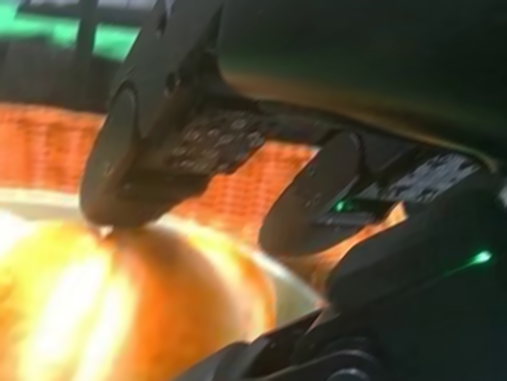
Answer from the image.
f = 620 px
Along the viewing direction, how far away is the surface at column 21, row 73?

830mm.

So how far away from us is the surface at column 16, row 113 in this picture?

417mm.

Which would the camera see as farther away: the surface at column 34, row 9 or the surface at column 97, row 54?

The surface at column 34, row 9.

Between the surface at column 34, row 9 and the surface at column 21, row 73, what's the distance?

300mm.

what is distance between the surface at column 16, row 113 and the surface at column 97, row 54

443mm.

